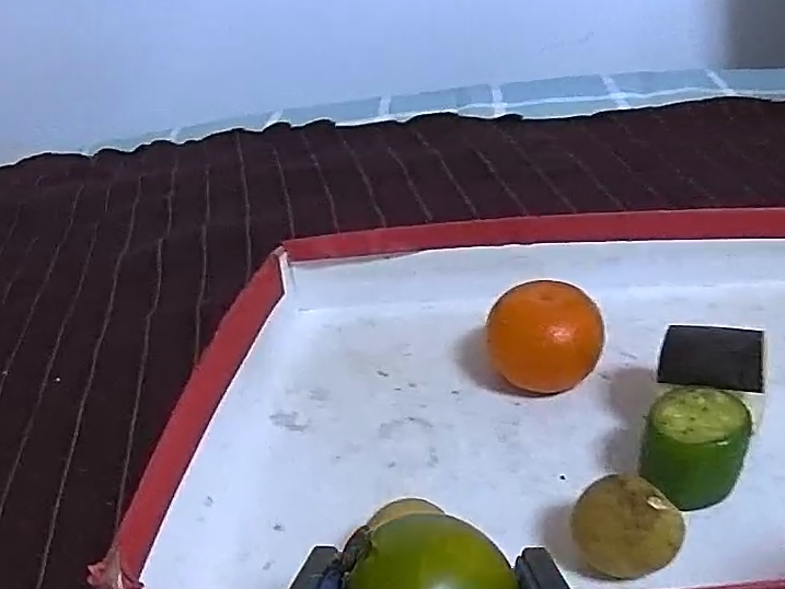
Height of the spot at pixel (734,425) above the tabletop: 2.8 centimetres
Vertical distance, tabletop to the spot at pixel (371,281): 1.6 centimetres
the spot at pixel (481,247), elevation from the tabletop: 2.6 centimetres
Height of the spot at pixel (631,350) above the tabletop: 0.0 centimetres
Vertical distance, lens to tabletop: 18.1 centimetres
